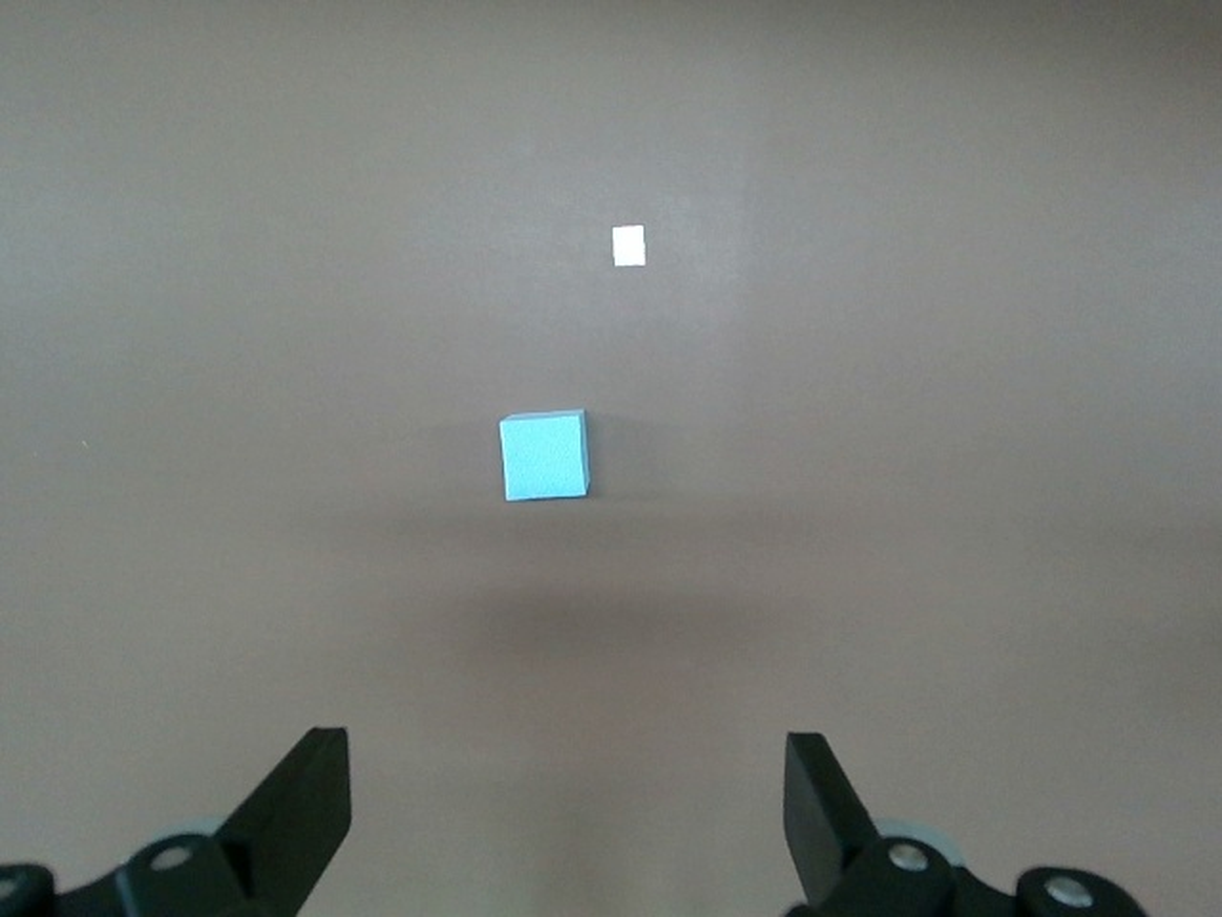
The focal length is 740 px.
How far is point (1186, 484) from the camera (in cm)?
60.9
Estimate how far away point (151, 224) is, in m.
0.581
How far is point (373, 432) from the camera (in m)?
0.607
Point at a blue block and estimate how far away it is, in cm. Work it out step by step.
Position in the image: (545, 457)
Endpoints: (542, 414), (548, 498)
Span in pixels = √((548 - 542)² + (498 - 414)²) = 84 px
Physical span ≈ 6.2 cm
Depth = focal length × physical span / span in pixels = 740 × 6.2 / 84 = 54.6 cm
